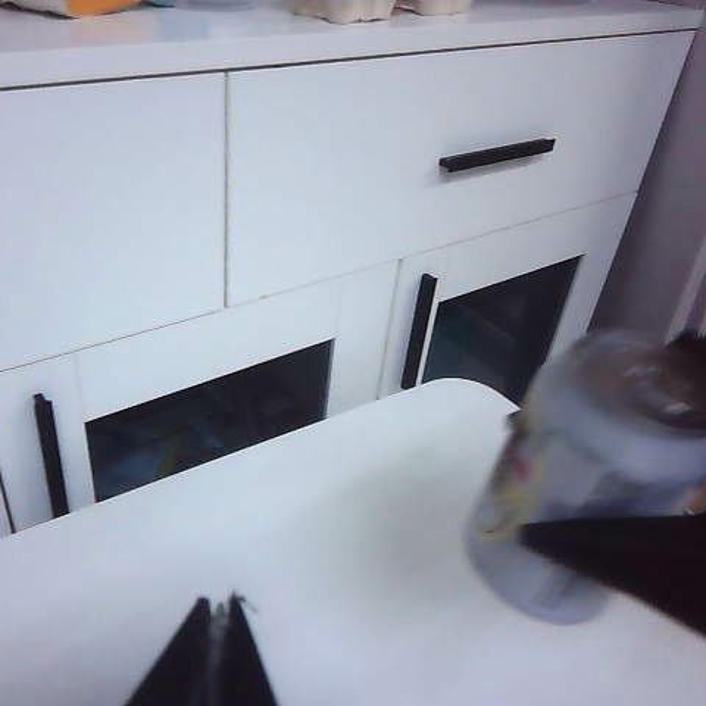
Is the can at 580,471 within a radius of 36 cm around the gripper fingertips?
yep
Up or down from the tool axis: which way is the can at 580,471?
down
